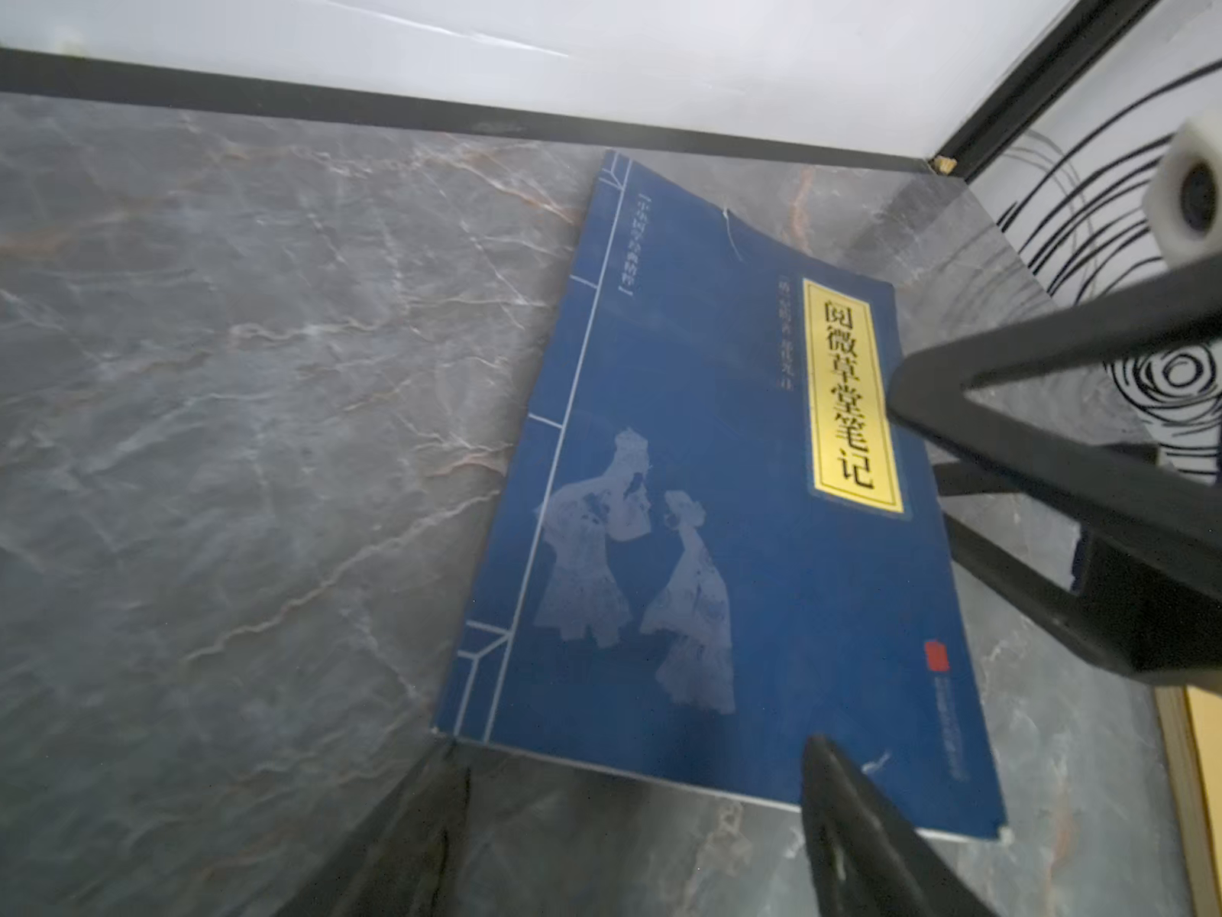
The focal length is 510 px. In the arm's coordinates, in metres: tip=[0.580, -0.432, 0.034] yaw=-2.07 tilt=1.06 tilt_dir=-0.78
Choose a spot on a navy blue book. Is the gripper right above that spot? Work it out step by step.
Navy blue book: pixel (715, 600)
Going straight down, the gripper lands at: (614, 756)
Error right in the image ≈ 0.025 m
Error up in the image ≈ 0.032 m
Image right, in the arm's axes = (cos(yaw), sin(yaw)) = (cos(-2.07), sin(-2.07)) = (-0.479, -0.878)
Image up, in the arm's axes = (-sin(yaw), cos(yaw)) = (0.878, -0.479)
Move = error right * image right + error up * image up = 0.025 * (-0.479, -0.878) + 0.032 * (0.878, -0.479) = (0.016, -0.037) m
Target = tip + move = (0.580, -0.432) + (0.016, -0.037) = (0.596, -0.469) m
Length of the move = sqrt(0.016^2 + (-0.037)^2) = 0.040 m
Lined up (within 0.02 m)? 0.040 >= 0.02, so no
